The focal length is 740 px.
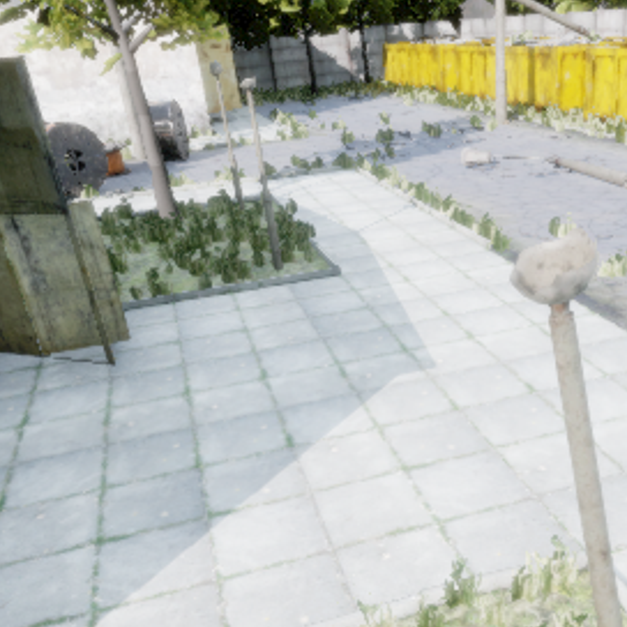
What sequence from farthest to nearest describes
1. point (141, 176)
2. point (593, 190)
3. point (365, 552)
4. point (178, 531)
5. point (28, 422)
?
point (141, 176) > point (593, 190) > point (28, 422) > point (178, 531) > point (365, 552)

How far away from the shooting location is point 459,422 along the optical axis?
8168mm

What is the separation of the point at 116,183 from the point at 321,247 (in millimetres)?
13182

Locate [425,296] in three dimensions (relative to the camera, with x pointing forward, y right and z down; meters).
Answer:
(12.41, 1.92, -0.24)

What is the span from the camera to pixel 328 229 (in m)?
17.5

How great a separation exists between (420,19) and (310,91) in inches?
499

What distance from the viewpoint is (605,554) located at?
2.95 m

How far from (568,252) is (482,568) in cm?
393

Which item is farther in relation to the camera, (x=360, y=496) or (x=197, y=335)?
(x=197, y=335)

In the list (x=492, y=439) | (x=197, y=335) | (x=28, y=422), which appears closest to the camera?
(x=492, y=439)

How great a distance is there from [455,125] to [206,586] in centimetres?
2899

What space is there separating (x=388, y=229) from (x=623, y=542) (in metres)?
11.8

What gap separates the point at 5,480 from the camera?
27.5ft

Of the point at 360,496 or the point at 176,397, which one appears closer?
the point at 360,496

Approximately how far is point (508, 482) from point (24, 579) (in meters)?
4.49

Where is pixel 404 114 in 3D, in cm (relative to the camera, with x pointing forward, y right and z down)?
(3795, 474, -945)

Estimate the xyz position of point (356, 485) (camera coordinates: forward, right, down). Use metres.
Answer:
(7.26, 0.45, 1.75)

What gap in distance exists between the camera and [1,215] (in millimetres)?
10869

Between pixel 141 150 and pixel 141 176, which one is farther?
pixel 141 150

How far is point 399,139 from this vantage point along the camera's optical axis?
97.7 feet

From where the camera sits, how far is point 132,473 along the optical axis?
26.7 feet

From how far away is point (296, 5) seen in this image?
4902cm

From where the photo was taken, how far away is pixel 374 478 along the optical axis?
733 centimetres
